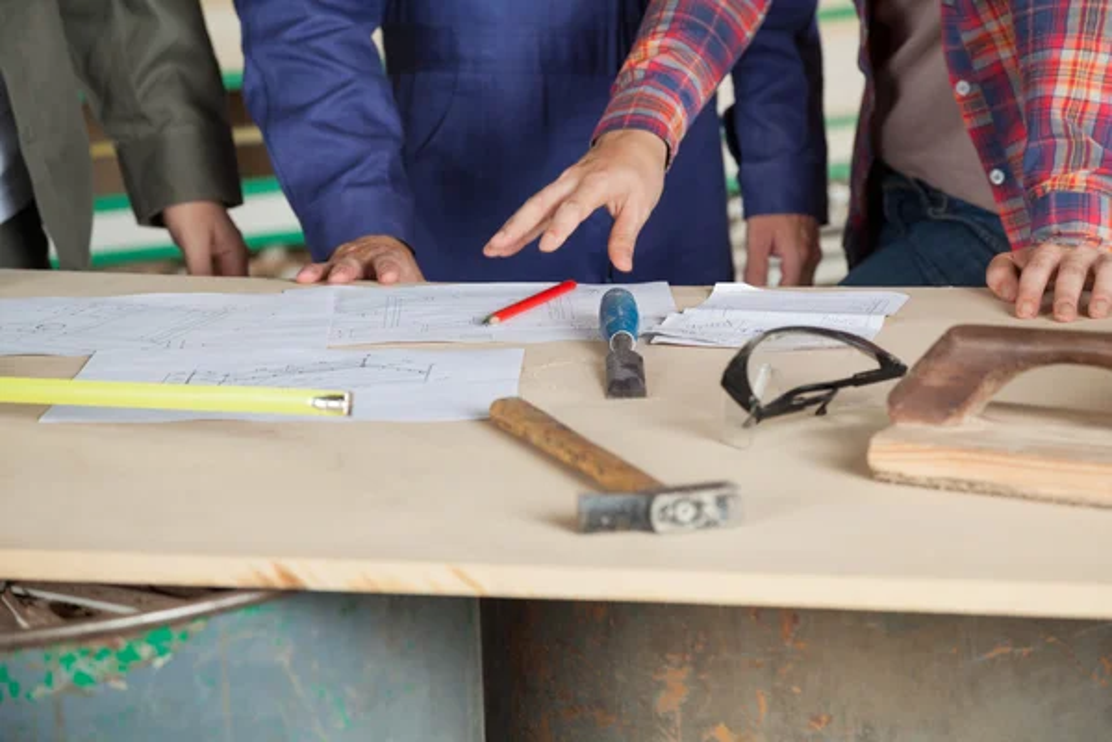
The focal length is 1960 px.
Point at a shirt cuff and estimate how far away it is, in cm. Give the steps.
Position in the image: (178, 169)
Edges: (125, 180), (236, 162)
Size in the image = sqrt((236 - 125)^2 + (180 - 162)^2) = 112 px
True size: about 14.8 cm
Distance = focal length * true size / size in the image = 1960 * 14.8 / 112 = 259.0 cm
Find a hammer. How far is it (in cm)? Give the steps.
Position in the image: (619, 481)
Edges: (492, 418), (736, 524)
Size in the image = sqrt((736 - 492)^2 + (524 - 418)^2) = 266 px
True size: about 18.8 cm
Distance = focal length * true size / size in the image = 1960 * 18.8 / 266 = 138.5 cm
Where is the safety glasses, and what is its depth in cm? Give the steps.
Position in the image: (805, 394)
Edges: (723, 384), (897, 358)
Size in the image = sqrt((897 - 723)^2 + (384 - 358)^2) = 176 px
True size: about 14.1 cm
Distance = focal length * true size / size in the image = 1960 * 14.1 / 176 = 157.0 cm
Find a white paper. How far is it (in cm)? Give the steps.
Position in the image: (319, 371)
Edges: (41, 420), (516, 383)
Size in the image = sqrt((516 - 41)^2 + (420 - 383)^2) = 476 px
True size: about 41.4 cm
Distance = focal length * true size / size in the image = 1960 * 41.4 / 476 = 170.5 cm
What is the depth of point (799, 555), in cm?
134.7
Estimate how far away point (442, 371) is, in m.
1.707
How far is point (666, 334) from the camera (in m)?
1.798
